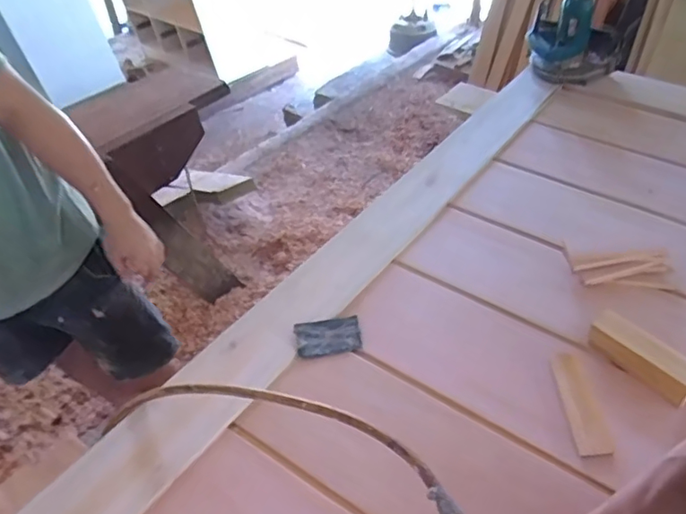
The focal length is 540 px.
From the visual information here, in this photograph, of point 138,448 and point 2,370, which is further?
point 2,370

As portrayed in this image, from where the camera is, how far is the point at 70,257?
1.158 metres

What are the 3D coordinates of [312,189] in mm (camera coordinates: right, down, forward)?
(-137, -332, 2745)

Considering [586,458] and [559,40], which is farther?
[559,40]

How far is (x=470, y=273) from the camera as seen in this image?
1.057 metres

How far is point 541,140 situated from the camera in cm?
134.5

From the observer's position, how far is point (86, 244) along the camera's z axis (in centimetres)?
118.8

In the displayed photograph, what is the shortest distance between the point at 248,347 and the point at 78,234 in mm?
451

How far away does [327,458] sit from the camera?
80.5 cm

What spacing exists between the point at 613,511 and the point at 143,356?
3.543ft

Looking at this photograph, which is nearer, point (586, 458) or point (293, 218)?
point (586, 458)

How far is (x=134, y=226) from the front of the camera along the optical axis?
44.41 inches

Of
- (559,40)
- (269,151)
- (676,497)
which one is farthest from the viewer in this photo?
(269,151)

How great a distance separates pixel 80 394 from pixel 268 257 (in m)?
0.861

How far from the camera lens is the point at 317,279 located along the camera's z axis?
1051mm

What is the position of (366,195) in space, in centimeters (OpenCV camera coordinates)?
(12.4, -29.6, 262.5)

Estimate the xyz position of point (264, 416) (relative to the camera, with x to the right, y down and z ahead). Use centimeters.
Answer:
(-12.0, 25.5, 87.4)

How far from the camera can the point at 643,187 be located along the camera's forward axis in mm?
1181

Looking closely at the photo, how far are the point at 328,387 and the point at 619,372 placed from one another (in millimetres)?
479

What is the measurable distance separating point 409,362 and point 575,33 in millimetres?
1178

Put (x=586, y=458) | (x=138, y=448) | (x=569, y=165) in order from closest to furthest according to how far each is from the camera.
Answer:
1. (x=586, y=458)
2. (x=138, y=448)
3. (x=569, y=165)

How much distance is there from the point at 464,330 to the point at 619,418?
289 millimetres

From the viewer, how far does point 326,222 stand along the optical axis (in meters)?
2.530
